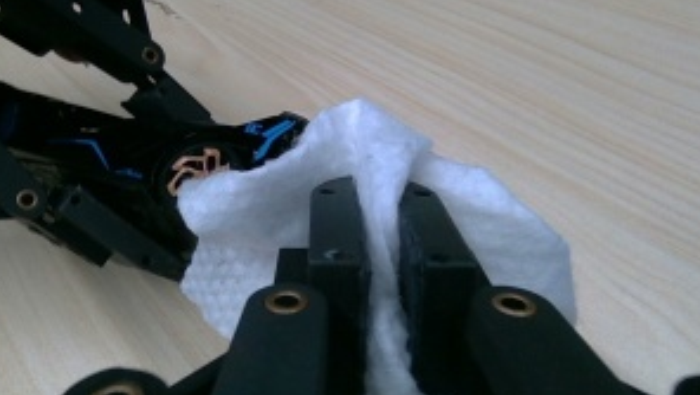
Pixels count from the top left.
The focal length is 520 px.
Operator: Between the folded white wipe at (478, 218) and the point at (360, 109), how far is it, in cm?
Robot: 3.5 cm
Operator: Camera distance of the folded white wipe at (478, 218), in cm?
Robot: 10.3 cm
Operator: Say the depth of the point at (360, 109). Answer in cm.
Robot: 11.6 cm
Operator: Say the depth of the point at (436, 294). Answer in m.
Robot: 0.075 m
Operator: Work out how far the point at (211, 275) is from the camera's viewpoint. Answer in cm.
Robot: 10.0 cm
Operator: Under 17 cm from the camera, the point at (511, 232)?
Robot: yes
